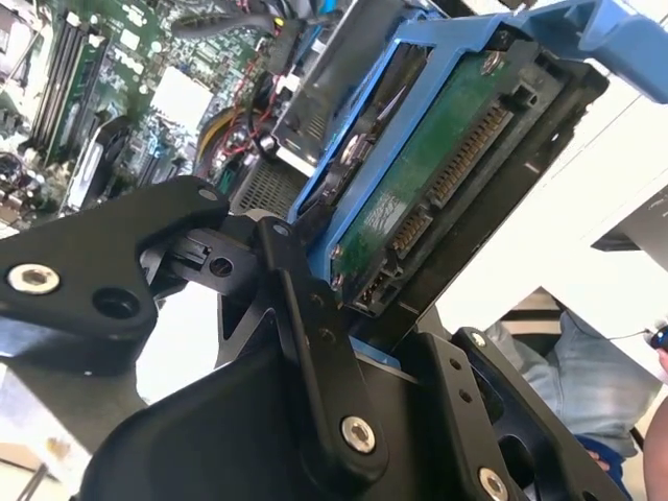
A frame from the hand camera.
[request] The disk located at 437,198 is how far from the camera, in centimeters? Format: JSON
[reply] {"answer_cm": 10.1}
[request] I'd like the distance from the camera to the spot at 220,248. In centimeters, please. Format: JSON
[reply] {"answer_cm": 10.5}
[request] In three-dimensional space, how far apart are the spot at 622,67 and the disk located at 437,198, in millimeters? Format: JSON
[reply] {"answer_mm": 43}
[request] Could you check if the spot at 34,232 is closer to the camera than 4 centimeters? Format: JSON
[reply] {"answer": false}
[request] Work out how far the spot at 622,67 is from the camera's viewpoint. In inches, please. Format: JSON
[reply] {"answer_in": 2.9}
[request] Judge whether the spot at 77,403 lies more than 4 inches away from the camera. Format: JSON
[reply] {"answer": false}
